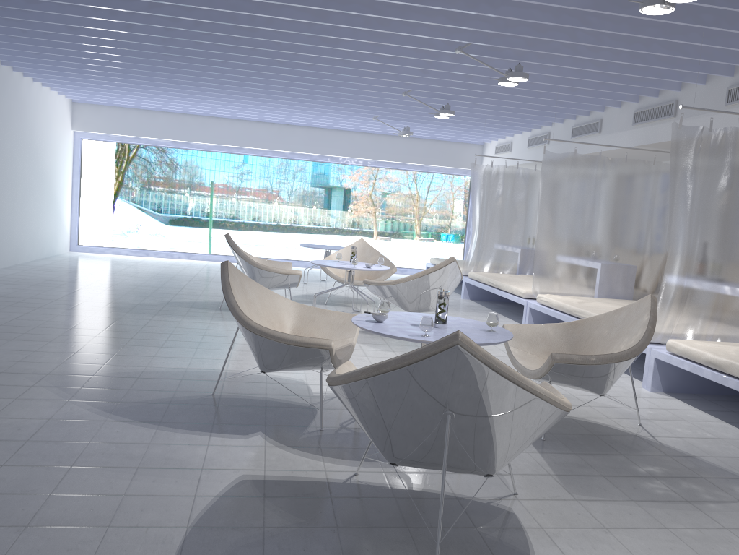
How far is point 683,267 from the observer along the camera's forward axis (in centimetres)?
444

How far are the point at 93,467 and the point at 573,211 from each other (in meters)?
5.43

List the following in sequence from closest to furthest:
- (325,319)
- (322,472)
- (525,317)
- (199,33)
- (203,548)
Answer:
1. (203,548)
2. (322,472)
3. (325,319)
4. (199,33)
5. (525,317)

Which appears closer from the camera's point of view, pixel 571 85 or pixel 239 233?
pixel 571 85

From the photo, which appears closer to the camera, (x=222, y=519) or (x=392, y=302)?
(x=222, y=519)

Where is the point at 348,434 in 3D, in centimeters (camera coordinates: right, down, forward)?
(-10, 77, 313)

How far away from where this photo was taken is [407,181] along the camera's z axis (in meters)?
13.2

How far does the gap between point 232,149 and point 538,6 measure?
7579mm

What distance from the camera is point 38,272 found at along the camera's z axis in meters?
7.97

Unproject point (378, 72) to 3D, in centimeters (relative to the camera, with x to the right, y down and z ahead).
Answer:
(9, -211, 661)

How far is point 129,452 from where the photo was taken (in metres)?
2.70

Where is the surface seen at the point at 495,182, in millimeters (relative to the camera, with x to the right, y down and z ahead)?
(1724, -1299, 8761)

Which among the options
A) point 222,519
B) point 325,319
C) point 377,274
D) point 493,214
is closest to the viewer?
point 222,519

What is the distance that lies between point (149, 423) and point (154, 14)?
11.0ft

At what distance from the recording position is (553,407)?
6.82 ft

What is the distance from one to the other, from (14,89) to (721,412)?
8449mm

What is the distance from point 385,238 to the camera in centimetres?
1328

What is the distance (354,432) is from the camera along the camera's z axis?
3.16 metres

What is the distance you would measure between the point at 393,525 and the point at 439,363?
71 cm

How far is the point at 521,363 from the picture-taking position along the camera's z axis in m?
3.62

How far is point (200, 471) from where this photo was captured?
256 cm

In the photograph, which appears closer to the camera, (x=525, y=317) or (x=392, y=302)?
(x=392, y=302)

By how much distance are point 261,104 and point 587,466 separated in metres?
7.48
